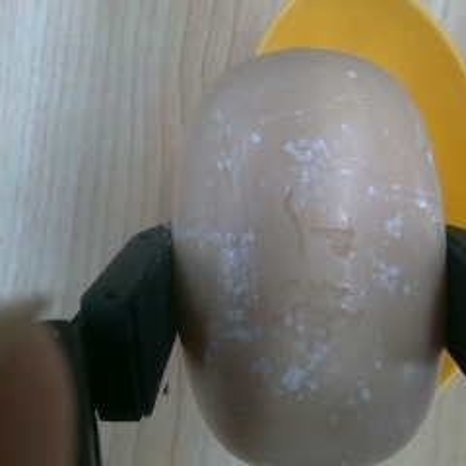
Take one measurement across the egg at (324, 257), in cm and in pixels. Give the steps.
True size: about 5.3 cm
Edge pixels: (173, 257), (443, 257)
Size in pixels = 443 - 173 = 270 px
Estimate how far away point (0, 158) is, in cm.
16.7
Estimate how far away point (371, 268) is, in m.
0.074
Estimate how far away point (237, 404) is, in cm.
7.8
